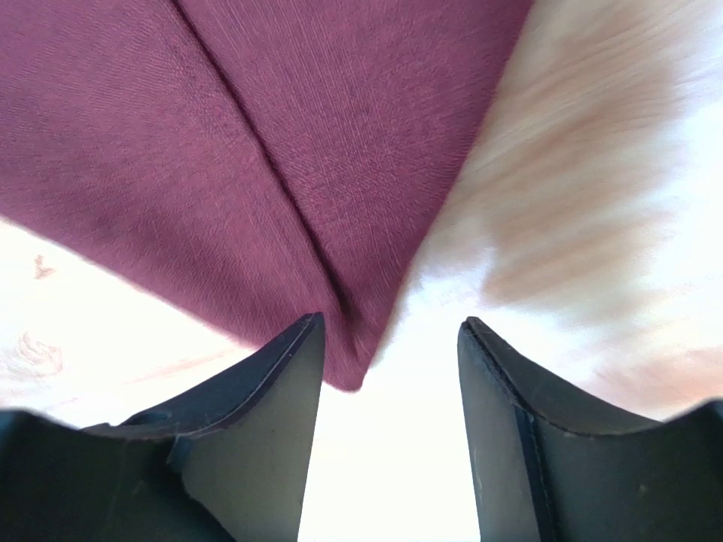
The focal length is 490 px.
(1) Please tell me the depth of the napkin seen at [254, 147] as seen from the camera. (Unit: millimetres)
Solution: 169 millimetres
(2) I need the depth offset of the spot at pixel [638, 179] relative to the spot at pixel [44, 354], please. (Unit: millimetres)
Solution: -189 millimetres
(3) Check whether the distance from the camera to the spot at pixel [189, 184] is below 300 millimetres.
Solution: yes
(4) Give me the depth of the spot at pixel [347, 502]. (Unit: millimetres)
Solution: 242 millimetres
